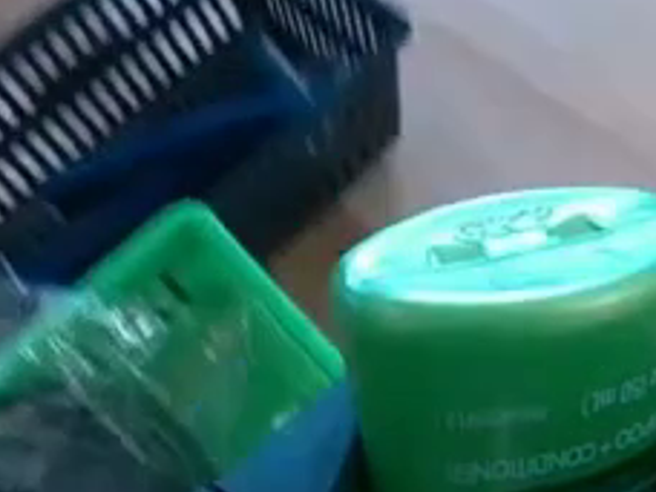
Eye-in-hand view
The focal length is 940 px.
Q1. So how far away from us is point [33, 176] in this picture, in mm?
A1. 344 millimetres

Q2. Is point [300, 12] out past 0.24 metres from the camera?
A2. yes

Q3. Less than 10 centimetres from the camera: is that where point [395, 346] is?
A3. yes

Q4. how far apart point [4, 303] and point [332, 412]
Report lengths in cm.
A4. 19.1 centimetres

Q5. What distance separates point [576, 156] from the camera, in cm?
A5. 28.7 centimetres

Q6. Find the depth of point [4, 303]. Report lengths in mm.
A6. 260 millimetres

